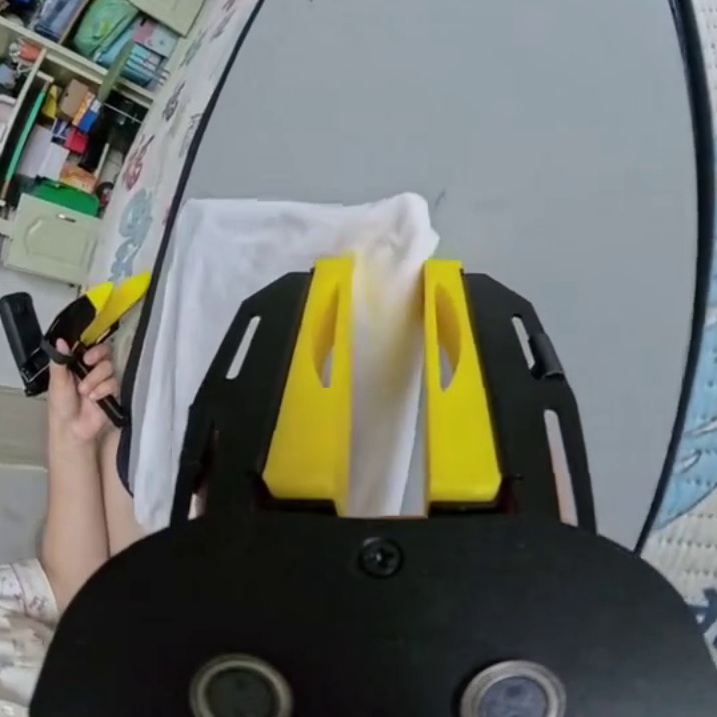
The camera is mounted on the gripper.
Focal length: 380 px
Question: Which is the closer of the two, point column 593, row 127 or point column 187, row 5?
Answer: point column 593, row 127

Question: Is point column 540, row 225 less than 30 centimeters out from the lens? True or false?
Answer: true

Question: In terms of depth, which comes first from the camera: point column 403, row 28 or point column 647, row 393?
Answer: point column 647, row 393

Question: Guess how far point column 685, row 99 is from the lens. (Unit: centimetres)
Answer: 10.4

Question: Depth of point column 297, row 57 from the viewer, in centimetres?
Answer: 29.1

